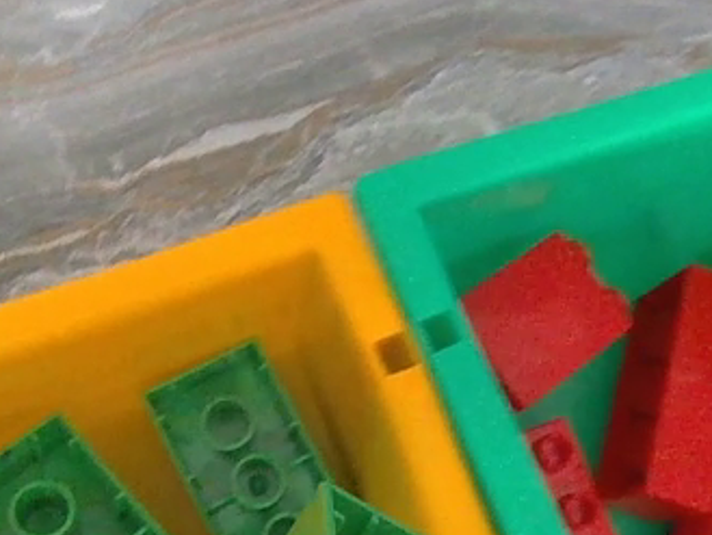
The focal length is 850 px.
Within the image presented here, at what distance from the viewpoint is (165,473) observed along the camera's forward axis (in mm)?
216

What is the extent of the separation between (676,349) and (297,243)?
0.355ft

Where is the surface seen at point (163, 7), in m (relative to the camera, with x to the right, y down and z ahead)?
(-0.058, -0.077, 0.267)

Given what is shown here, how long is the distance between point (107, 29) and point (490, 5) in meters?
0.119

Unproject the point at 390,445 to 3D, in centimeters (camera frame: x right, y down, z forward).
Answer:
(0.7, 3.5, 16.3)

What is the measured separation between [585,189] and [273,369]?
9.0cm

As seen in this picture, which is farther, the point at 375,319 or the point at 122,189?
the point at 122,189

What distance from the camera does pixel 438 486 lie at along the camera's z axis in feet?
0.501

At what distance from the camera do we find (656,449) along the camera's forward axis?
0.204 meters

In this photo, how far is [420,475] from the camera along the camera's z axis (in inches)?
6.04

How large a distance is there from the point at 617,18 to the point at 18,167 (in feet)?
0.636

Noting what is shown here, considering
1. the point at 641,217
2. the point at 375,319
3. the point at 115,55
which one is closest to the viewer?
the point at 375,319

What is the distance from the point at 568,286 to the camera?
0.215 metres

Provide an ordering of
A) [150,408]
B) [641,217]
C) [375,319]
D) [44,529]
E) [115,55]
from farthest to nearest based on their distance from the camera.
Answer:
1. [115,55]
2. [641,217]
3. [150,408]
4. [44,529]
5. [375,319]

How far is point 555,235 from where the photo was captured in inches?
8.55

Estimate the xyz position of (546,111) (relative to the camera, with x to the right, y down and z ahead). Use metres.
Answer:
(0.060, -0.048, 0.272)

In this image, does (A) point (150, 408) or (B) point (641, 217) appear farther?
(B) point (641, 217)

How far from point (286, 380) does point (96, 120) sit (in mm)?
96

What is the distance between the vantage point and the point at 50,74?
256 millimetres

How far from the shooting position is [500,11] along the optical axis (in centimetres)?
28.2

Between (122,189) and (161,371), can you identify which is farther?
(122,189)

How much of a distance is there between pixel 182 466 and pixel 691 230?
0.509 ft

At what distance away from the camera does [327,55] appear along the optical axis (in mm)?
269
